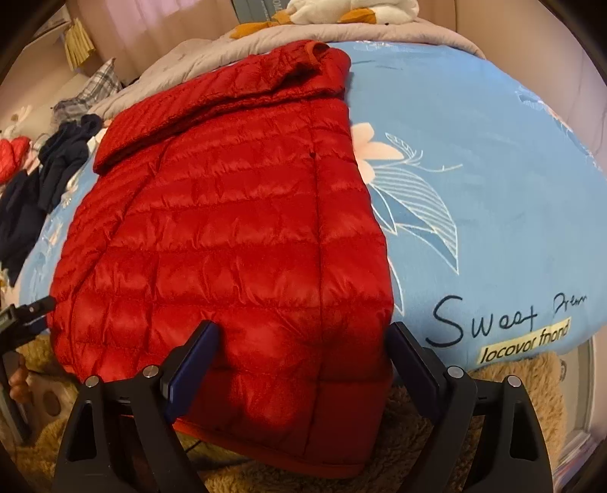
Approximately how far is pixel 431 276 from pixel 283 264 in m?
0.081

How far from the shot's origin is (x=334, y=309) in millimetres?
109

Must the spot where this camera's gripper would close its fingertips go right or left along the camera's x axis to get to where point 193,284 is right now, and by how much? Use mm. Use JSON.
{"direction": "left", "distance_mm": 64}

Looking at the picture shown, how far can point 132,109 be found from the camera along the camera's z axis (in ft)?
0.852

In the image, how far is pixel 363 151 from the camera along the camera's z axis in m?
0.172

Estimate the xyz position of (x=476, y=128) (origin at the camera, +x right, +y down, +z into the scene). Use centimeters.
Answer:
(18.8, -14.4, 17.1)

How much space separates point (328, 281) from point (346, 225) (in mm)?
35

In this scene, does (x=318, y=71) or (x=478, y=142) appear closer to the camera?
(x=478, y=142)

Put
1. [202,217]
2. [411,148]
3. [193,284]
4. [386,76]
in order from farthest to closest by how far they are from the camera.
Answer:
1. [386,76]
2. [411,148]
3. [202,217]
4. [193,284]

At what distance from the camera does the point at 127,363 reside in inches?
4.09

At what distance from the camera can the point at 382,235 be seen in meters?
0.126

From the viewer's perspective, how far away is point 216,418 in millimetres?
92

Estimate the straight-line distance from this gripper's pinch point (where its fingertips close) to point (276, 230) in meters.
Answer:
0.056

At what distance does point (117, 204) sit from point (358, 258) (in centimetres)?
22.8

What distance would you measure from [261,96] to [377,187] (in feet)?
0.529

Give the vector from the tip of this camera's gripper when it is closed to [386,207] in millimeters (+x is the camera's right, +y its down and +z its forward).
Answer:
(52, -71, 12)

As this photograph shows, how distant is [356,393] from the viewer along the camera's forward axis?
92 millimetres

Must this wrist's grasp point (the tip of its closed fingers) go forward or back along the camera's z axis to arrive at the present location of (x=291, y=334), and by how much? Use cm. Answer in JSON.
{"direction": "back", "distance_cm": 2.3}

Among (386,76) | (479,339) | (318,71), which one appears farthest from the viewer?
(386,76)

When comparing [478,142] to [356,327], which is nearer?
[356,327]

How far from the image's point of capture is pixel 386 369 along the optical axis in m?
0.096

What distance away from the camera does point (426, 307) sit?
0.108 metres

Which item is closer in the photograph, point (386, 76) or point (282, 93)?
point (282, 93)

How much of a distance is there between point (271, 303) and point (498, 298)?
12.9 centimetres

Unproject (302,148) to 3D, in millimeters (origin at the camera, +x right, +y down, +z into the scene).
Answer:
(-1, -86, 164)

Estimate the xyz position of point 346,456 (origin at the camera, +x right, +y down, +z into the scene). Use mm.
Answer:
(20, 90, 78)
